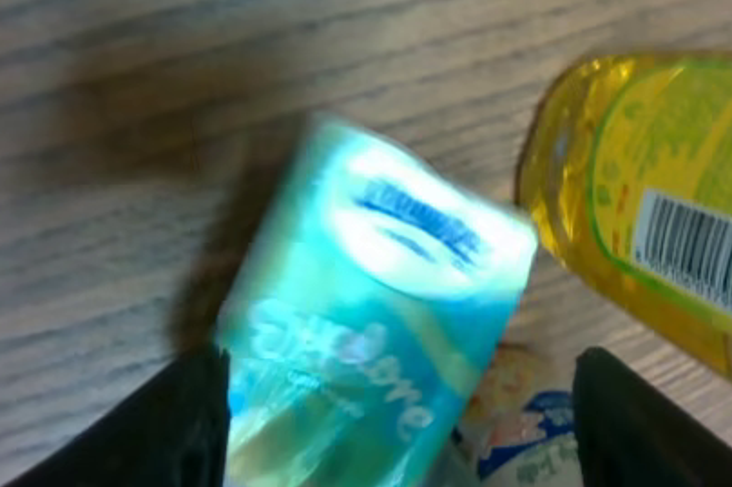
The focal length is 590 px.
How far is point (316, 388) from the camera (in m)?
0.118
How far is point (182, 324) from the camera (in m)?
0.133
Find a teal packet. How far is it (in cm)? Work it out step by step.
Location: (372, 305)
Endpoints: (237, 280), (471, 391)
Apparent size = √((471 - 237)² + (391 - 280)²) = 259 px
Physical size ≈ 5.6 cm
Distance = focal length × physical size / apparent size = 590 × 5.6 / 259 = 12.8 cm
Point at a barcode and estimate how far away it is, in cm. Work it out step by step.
Location: (705, 250)
Endpoints: (695, 293), (722, 215)
Apparent size = √((722 - 695)² + (293 - 215)²) = 83 px
Physical size ≈ 1.5 cm
Distance = focal length × physical size / apparent size = 590 × 1.5 / 83 = 10.7 cm
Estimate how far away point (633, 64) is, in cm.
14.3
